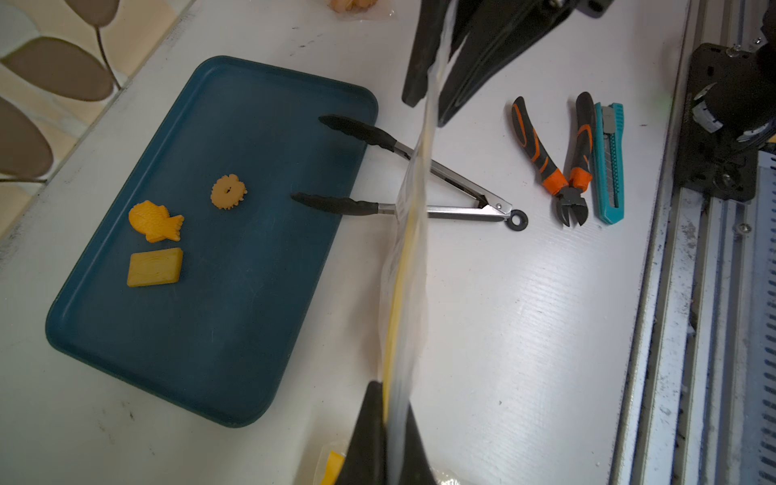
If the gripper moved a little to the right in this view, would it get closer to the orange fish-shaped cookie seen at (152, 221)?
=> No.
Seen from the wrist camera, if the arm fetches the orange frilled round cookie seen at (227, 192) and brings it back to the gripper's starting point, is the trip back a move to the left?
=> No.
